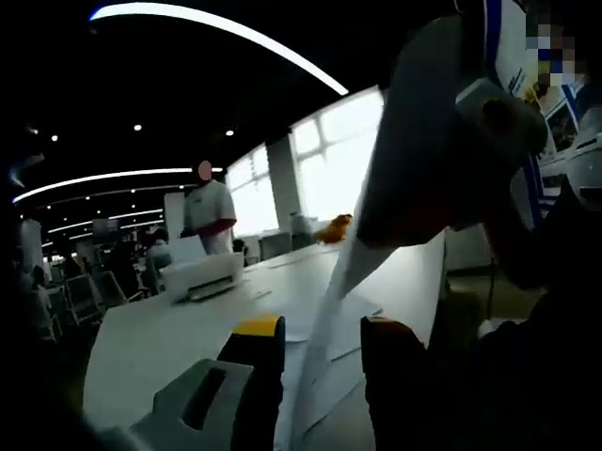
> What's the spatial distance between the spot at pixel (174, 236) and the spot at pixel (199, 279) in inches?
198.2 inches
> Tell me if the spot at pixel (199, 279) is beyond 57 inches from the camera. Write 1 for yes and 0 for no.
0
> Which is further into the scene, the spot at pixel (174, 236) or the spot at pixel (176, 344)?
the spot at pixel (174, 236)
